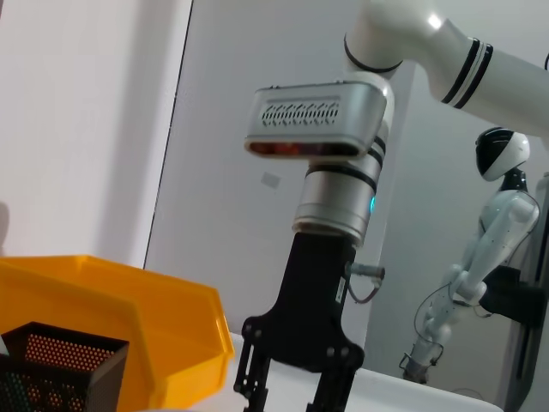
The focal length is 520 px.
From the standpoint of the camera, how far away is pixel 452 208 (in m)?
2.140

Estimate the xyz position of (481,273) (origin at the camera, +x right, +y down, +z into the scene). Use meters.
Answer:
(0.700, 0.215, 1.734)

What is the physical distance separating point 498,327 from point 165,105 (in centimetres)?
163.3

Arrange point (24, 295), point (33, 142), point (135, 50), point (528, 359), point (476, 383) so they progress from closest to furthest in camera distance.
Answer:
point (24, 295), point (33, 142), point (135, 50), point (528, 359), point (476, 383)

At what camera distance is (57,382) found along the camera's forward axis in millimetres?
294

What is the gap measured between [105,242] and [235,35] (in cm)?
40.8

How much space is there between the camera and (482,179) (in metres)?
2.129

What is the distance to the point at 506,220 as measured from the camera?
1714 mm

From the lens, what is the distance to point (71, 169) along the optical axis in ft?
2.270

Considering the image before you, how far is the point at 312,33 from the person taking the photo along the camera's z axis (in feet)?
2.849

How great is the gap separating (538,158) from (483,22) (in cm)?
60.9

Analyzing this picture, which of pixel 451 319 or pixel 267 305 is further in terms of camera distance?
pixel 451 319

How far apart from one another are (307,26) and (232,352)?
1.864 feet

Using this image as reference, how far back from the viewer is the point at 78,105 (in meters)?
0.684

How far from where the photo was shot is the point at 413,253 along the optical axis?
2166 millimetres

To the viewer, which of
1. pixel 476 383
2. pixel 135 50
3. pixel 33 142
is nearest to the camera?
pixel 33 142

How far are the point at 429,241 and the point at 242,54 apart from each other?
149.7 cm

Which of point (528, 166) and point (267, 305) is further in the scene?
point (528, 166)

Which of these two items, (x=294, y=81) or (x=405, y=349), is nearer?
(x=294, y=81)

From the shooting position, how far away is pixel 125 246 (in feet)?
2.782

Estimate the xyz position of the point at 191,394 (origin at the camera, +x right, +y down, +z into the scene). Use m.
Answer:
(-0.070, 0.169, 0.476)

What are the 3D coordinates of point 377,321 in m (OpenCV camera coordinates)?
(0.455, 0.473, 2.185)

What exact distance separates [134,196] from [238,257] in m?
0.198
